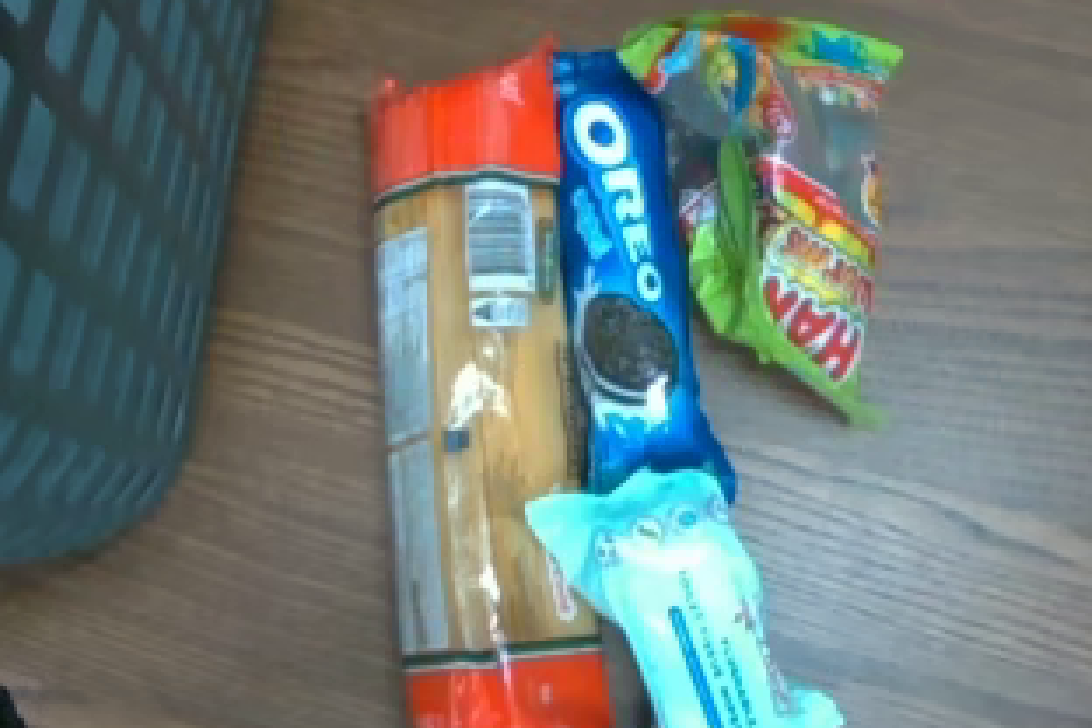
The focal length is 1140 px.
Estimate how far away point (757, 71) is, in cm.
43.3
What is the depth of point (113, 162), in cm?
31.9
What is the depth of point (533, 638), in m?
0.400
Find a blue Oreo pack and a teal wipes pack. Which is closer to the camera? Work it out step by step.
Blue Oreo pack: pixel (621, 246), depth ≈ 44.8 cm
Teal wipes pack: pixel (645, 544), depth ≈ 40.6 cm
Comparison: 40.6 < 44.8
Closer to the camera: teal wipes pack
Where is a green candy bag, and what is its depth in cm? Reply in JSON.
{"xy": [768, 85], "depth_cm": 42.8}
